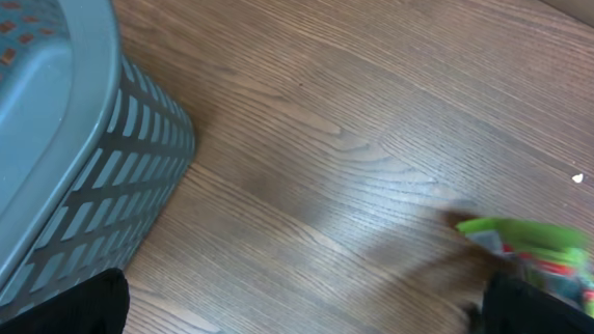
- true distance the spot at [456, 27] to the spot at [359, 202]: 24.5 cm
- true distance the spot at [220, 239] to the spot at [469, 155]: 31.8 cm
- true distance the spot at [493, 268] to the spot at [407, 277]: 10.4 cm
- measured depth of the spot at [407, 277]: 40.1 cm
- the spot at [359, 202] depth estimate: 40.6 cm
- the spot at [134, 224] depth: 31.7 cm
